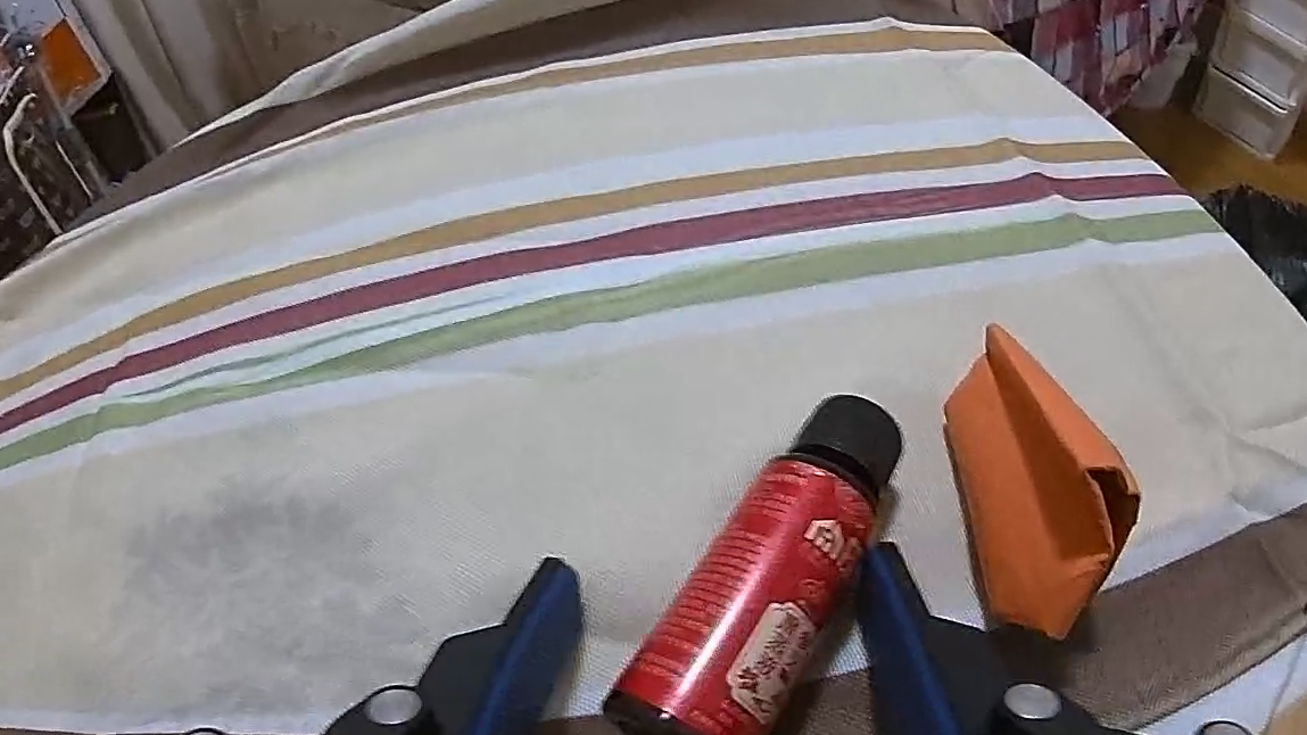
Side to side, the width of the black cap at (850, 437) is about 2 centimetres.
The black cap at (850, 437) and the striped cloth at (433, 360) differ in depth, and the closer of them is the black cap.
